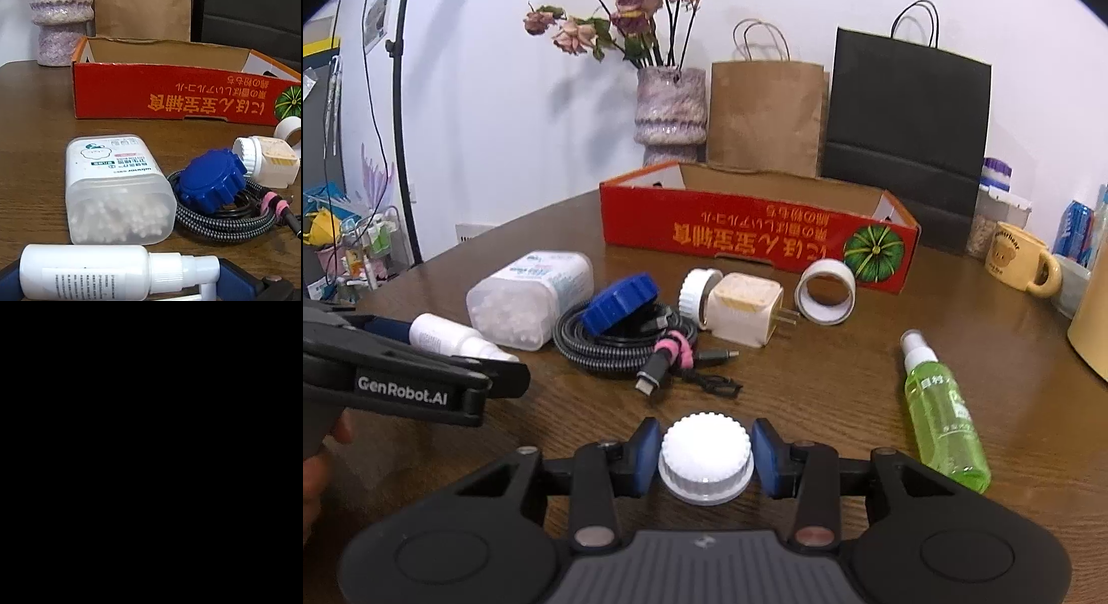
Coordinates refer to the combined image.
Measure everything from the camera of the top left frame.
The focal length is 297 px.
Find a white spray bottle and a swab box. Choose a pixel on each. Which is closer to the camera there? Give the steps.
White spray bottle: at (85, 277), depth ≈ 12.0 cm
Swab box: at (117, 190), depth ≈ 17.2 cm
Comparison: 12.0 < 17.2
Closer to the camera: white spray bottle
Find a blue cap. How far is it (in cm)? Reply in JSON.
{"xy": [210, 178], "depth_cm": 19.7}
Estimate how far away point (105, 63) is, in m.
0.306
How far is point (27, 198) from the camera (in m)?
0.229
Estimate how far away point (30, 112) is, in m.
0.371
